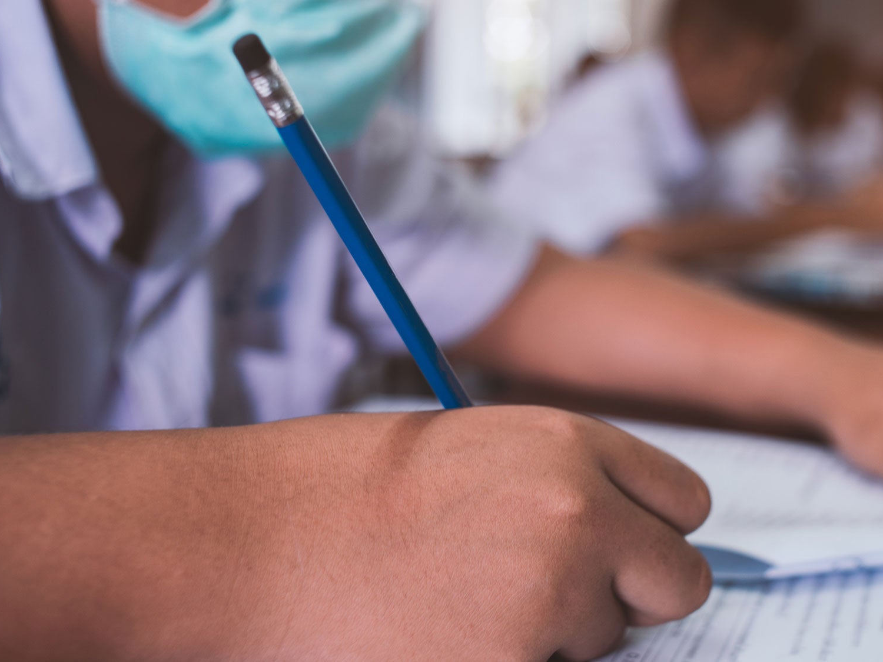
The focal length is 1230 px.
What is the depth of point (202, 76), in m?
0.390
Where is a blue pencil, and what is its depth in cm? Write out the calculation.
Location: (348, 218)
Edge pixels: (242, 38), (457, 405)
Size in the image = sqrt((457 - 242)**2 + (405 - 38)**2) = 425 px
Actual size ~ 10.6 cm
Depth = focal length * actual size / size in the image = 1230 * 10.6 / 425 = 30.7 cm
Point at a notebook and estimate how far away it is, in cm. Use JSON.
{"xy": [792, 506], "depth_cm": 40.0}
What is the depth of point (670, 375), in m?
0.505
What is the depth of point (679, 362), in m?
0.501
